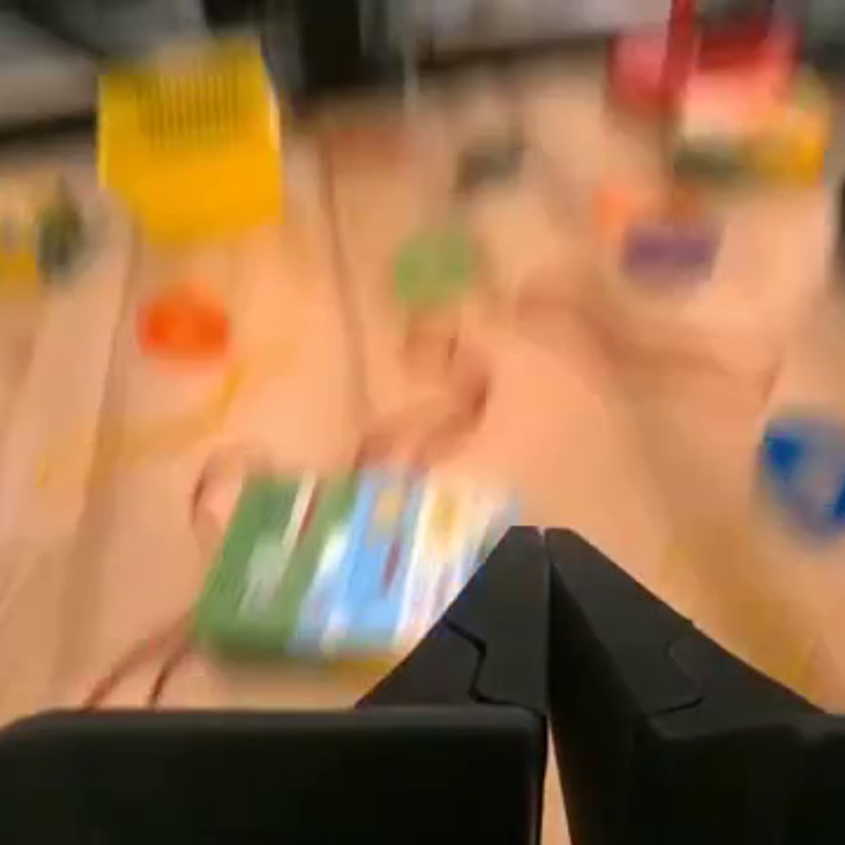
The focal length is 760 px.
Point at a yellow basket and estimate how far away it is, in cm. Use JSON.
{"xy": [153, 92], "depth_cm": 57.2}
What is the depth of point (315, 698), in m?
0.275
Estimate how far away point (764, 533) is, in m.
0.311
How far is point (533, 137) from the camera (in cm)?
57.6
